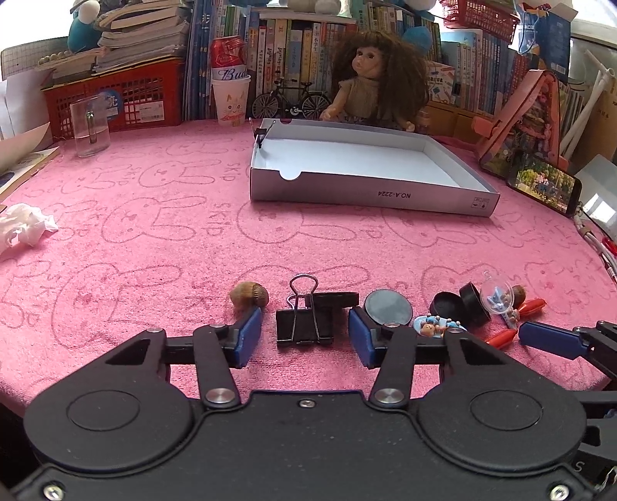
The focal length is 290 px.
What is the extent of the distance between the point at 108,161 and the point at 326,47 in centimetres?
48.7

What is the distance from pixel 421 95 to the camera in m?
0.46

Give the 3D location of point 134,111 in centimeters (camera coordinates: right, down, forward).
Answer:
(-37.8, -28.8, 49.8)

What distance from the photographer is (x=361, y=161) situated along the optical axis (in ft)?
1.33

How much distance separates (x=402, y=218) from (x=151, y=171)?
12.43 inches

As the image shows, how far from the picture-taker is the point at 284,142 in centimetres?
44.0

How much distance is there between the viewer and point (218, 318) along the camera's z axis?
0.17 meters

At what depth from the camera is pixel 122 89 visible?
463 mm

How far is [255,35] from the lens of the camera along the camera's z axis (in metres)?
0.49

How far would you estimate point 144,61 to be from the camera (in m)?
0.42

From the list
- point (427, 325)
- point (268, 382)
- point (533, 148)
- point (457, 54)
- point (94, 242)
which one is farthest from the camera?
point (457, 54)

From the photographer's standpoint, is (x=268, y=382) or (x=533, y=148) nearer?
(x=268, y=382)

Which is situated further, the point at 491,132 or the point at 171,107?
the point at 171,107

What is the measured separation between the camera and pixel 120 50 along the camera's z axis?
1.313 feet

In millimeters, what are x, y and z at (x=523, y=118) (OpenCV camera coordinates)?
(413, -238, 394)

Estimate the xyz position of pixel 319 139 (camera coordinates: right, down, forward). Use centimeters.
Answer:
(2.1, -17.5, 46.5)

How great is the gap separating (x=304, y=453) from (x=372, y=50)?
0.56 m

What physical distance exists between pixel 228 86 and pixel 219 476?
21.85 inches

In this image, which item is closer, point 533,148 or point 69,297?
point 69,297

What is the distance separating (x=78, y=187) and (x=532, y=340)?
20.24 inches

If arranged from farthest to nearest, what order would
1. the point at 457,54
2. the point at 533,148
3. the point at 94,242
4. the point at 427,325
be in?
the point at 457,54
the point at 533,148
the point at 94,242
the point at 427,325

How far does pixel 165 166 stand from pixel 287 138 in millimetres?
209

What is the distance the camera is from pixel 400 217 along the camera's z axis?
291 millimetres
